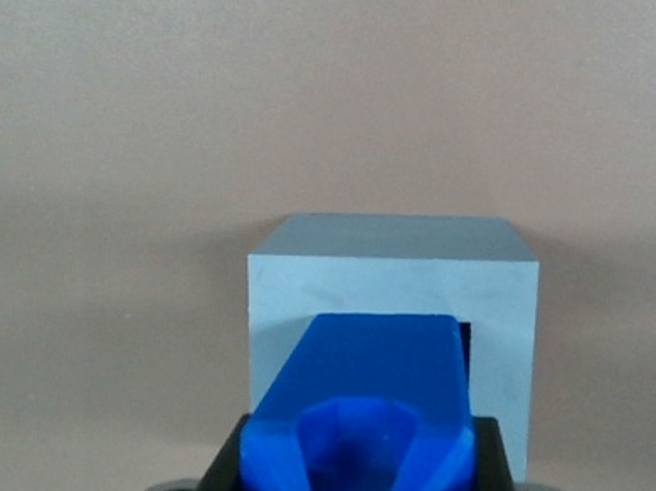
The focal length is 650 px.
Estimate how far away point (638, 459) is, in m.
0.299
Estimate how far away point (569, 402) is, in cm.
29.4
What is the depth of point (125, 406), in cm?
29.0
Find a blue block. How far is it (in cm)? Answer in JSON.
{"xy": [355, 448], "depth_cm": 13.8}
